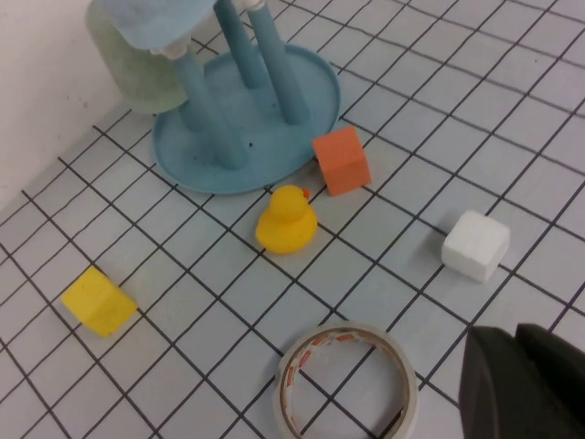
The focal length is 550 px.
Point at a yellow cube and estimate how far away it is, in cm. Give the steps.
Position in the image: (101, 305)
Endpoints: (75, 282), (122, 325)
Size in the image = sqrt((122 - 75)**2 + (325 - 282)**2) = 64 px
Actual size ~ 5.0 cm
Depth = focal length * actual size / size in the image = 550 * 5.0 / 64 = 43.0 cm
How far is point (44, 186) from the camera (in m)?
0.572
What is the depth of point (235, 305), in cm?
43.6
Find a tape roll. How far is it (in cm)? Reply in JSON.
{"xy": [335, 333], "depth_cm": 38.6}
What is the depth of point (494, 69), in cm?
51.0
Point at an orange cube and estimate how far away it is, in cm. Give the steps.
Position in the image: (342, 159)
Endpoints: (333, 133), (352, 190)
Size in the image = sqrt((352 - 333)**2 + (190 - 133)**2) = 60 px
Actual size ~ 5.0 cm
Depth = focal length * actual size / size in the image = 550 * 5.0 / 60 = 45.8 cm
